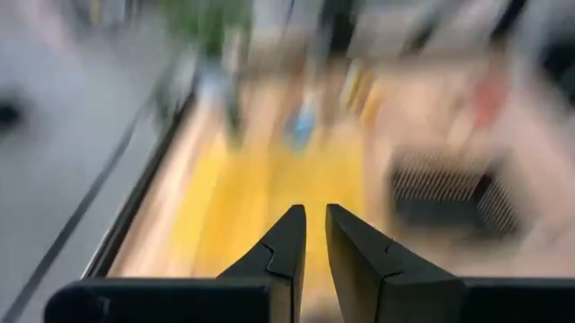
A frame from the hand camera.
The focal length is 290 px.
Query: Hey, is the black slotted basket at (450, 189) within 25cm of your fingertips right now? Write 1 for yes and 0 for no.
Result: 0
